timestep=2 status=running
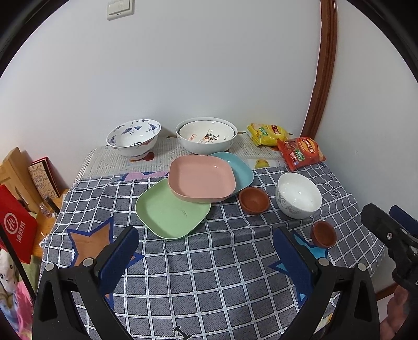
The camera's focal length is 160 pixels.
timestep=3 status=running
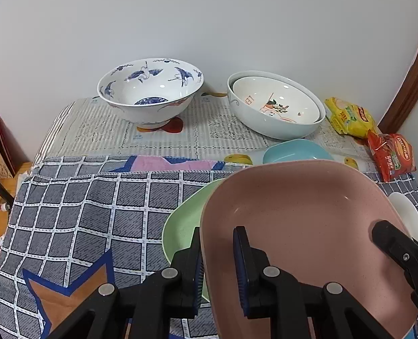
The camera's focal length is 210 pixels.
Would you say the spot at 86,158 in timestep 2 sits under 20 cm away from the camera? No
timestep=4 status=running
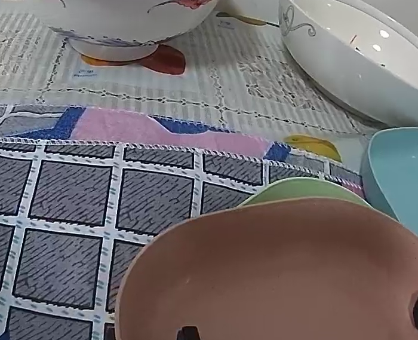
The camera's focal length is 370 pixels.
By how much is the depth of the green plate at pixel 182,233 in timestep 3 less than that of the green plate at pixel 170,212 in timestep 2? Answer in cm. 11.7
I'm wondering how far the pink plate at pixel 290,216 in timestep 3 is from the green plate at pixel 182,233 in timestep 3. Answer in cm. 13.0
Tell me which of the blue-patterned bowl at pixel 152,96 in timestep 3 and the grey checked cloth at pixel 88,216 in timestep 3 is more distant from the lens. blue-patterned bowl
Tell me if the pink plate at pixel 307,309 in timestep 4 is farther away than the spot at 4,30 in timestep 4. No
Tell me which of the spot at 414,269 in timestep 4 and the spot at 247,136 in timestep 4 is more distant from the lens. spot at 247,136 in timestep 4
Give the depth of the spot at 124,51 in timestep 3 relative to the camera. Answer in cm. 35.6
